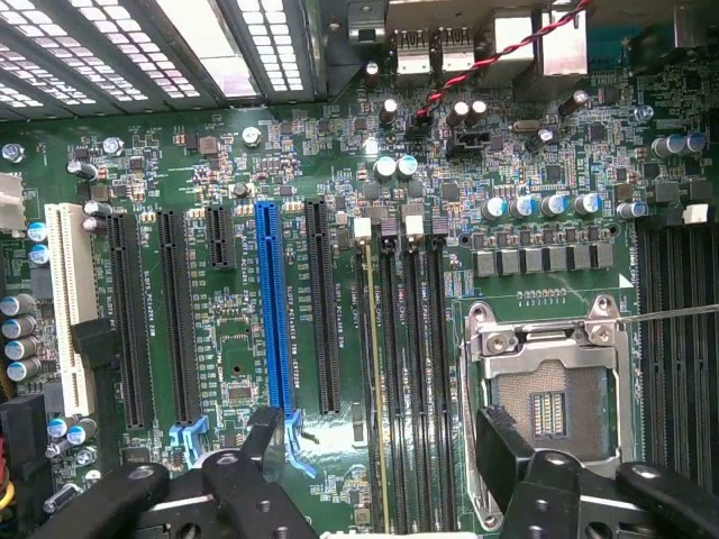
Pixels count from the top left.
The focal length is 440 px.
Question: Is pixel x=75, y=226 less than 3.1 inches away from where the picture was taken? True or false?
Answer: False.

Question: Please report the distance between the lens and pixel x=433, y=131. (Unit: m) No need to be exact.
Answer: 0.19 metres.

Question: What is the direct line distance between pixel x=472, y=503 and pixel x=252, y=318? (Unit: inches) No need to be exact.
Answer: 5 inches.

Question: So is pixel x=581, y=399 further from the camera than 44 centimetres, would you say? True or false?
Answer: False.

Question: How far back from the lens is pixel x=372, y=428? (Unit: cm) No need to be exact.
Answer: 19 centimetres.

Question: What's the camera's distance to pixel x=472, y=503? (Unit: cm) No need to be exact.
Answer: 20 centimetres.

